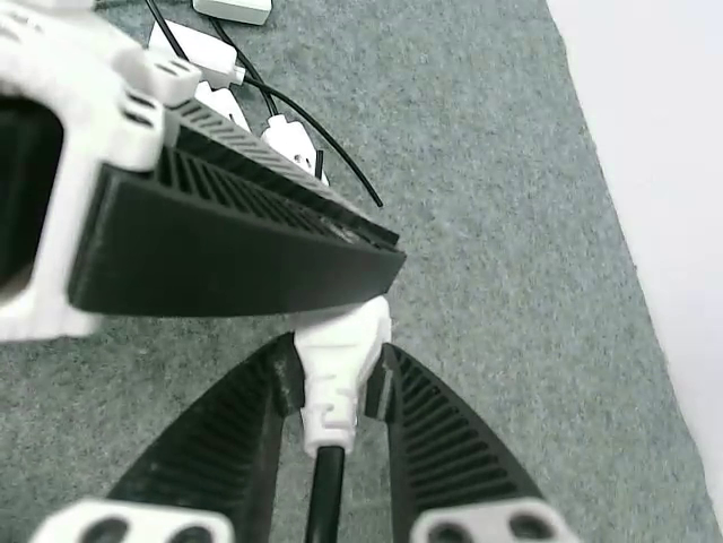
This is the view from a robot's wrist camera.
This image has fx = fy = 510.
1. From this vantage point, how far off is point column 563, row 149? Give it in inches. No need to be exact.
20 in
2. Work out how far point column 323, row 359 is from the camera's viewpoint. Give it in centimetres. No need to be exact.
12 cm
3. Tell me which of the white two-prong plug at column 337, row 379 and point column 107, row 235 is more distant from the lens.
The white two-prong plug at column 337, row 379
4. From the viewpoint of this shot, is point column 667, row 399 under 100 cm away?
Yes
